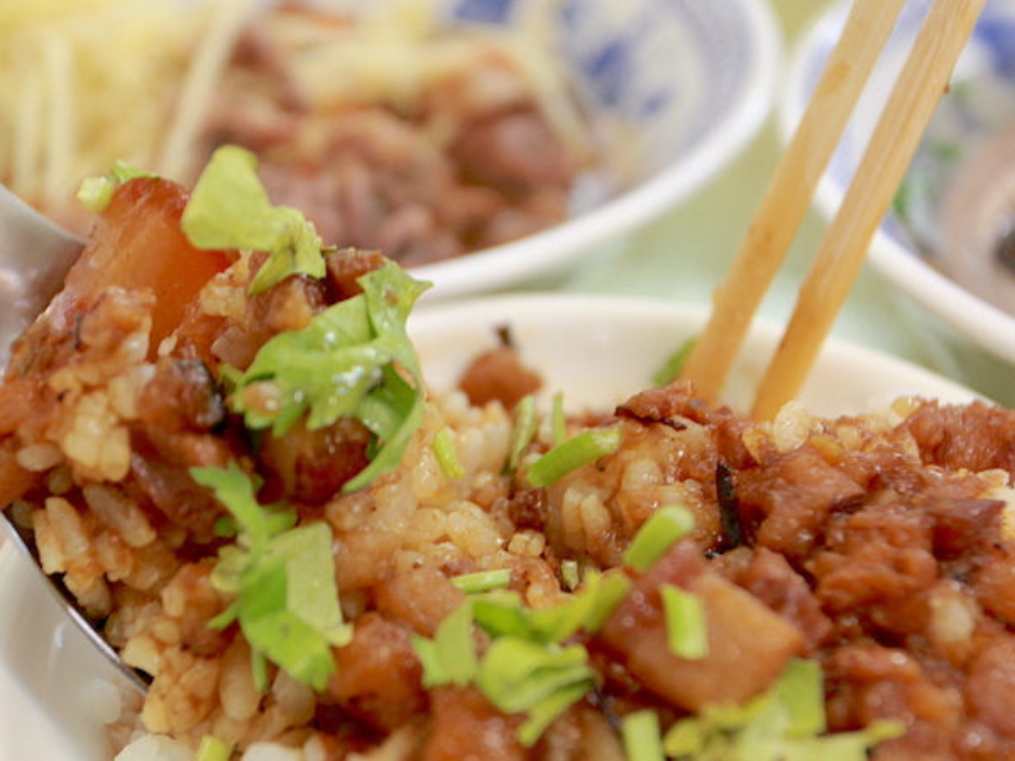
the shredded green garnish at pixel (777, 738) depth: 15.6 cm.
